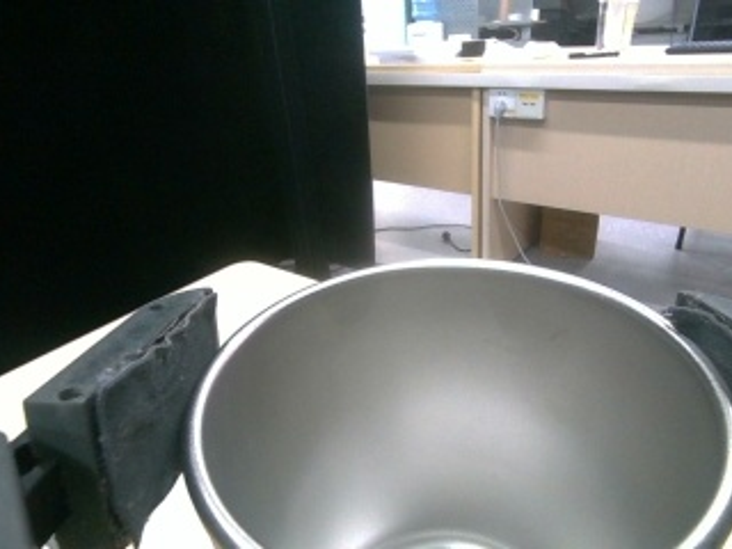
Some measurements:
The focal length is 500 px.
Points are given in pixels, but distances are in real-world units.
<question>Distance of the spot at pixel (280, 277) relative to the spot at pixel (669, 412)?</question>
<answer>around 48.4 centimetres</answer>
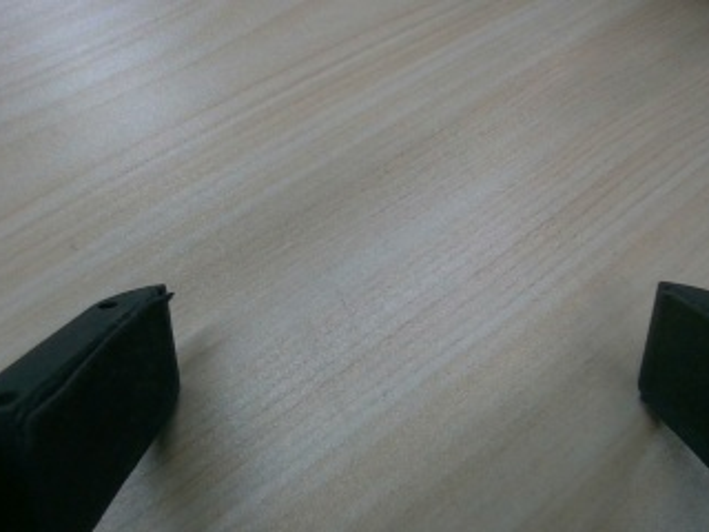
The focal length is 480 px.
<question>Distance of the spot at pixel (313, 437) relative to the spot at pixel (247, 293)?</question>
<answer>around 3.7 centimetres</answer>
